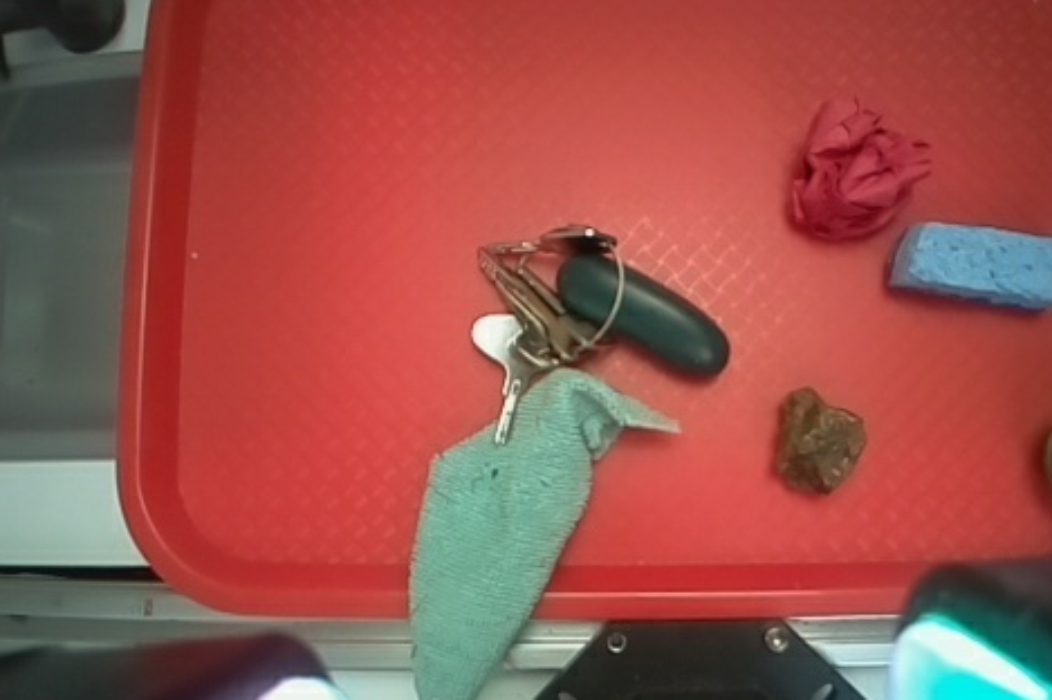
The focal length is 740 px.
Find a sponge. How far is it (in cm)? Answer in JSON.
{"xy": [983, 265], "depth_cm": 27.6}
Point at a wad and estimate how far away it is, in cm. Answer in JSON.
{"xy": [855, 169], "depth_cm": 27.7}
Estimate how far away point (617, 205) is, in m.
0.291
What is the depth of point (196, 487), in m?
0.277
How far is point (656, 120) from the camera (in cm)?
29.5
